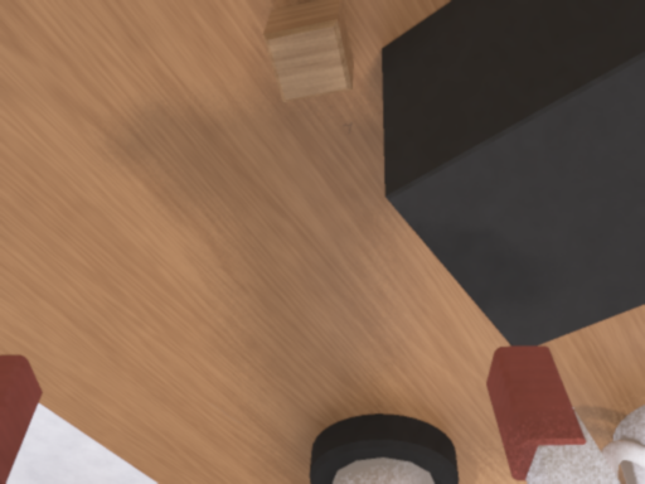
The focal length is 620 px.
[request] How much distance separates the camera from the spot at pixel column 212, row 85?
A. 7.8 cm
B. 23.4 cm
C. 13.5 cm
[reply] B
[request] what is distance between the spot at pixel column 444, row 354 and the box at pixel column 524, row 155
A. 50.4 cm
B. 31.7 cm
C. 20.0 cm
D. 80.1 cm
[reply] C
[request] How much distance lies between the spot at pixel column 3, row 240 and the spot at pixel column 13, row 165, point to point?
A. 7.6 cm
B. 4.6 cm
[reply] B
[request] ok so the box at pixel column 524, row 155 and the spot at pixel column 3, row 240, which one is further away from the camera in this shot
A. the box at pixel column 524, row 155
B. the spot at pixel column 3, row 240
[reply] B
